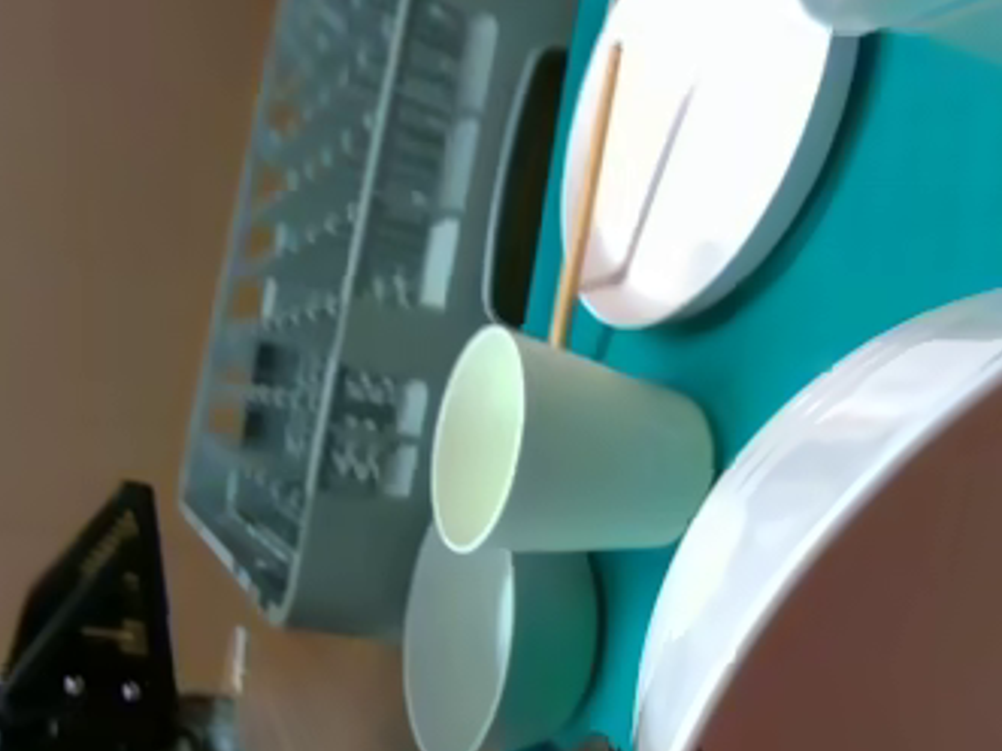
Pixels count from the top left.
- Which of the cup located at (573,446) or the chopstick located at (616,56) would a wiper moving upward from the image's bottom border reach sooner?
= the cup
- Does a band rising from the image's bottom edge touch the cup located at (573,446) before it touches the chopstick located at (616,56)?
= yes
